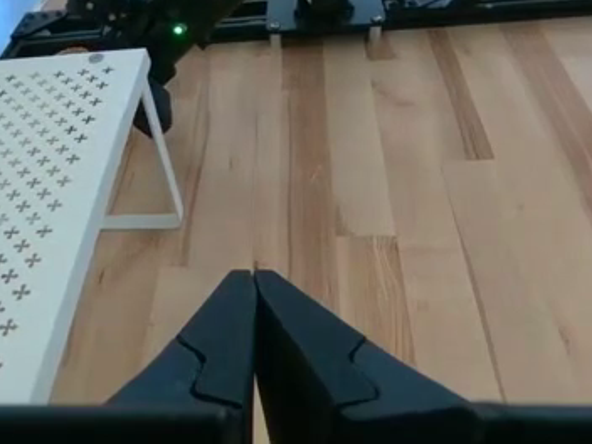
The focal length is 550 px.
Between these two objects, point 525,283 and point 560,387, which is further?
point 525,283

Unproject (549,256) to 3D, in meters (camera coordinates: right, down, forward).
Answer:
(0.177, 0.024, 0.423)

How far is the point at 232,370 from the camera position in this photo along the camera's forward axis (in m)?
0.07

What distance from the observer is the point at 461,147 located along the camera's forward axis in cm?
50.6

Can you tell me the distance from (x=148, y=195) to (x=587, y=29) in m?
0.49

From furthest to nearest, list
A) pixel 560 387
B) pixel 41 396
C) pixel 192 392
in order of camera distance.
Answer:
pixel 560 387, pixel 41 396, pixel 192 392

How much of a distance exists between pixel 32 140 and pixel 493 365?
31.0 centimetres

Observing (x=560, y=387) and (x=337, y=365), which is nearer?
(x=337, y=365)

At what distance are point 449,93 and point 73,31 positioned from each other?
464 millimetres

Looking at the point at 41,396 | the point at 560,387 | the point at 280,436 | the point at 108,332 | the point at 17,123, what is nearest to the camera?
the point at 280,436

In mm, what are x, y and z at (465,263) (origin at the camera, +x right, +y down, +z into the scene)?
(119, 29, 420)

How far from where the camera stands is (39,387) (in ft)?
0.63

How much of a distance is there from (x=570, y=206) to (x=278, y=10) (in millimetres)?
373

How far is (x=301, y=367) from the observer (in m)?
0.07

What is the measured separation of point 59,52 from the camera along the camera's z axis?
0.64m

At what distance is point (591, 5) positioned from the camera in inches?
25.01

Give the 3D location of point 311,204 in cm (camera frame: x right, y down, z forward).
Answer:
(1.1, -1.5, 46.5)

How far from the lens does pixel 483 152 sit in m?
0.50

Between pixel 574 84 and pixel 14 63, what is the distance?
1.641 ft

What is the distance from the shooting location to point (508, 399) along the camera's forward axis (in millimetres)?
352

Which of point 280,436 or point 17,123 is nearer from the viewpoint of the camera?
point 280,436

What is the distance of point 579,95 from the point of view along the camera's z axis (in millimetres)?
548
